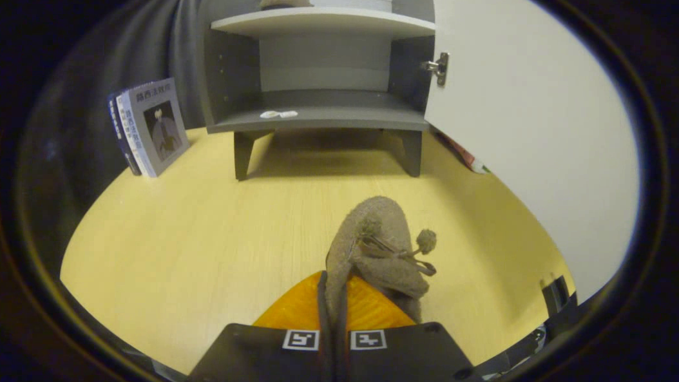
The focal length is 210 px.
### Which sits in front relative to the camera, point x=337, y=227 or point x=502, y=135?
point x=502, y=135

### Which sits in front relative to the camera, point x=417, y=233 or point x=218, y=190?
point x=417, y=233

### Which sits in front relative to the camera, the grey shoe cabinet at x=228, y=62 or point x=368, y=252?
point x=368, y=252

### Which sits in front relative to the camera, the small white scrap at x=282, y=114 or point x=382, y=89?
small white scrap at x=282, y=114

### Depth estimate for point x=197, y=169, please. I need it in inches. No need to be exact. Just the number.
15

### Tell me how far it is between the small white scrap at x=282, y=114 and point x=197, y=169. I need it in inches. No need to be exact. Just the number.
10

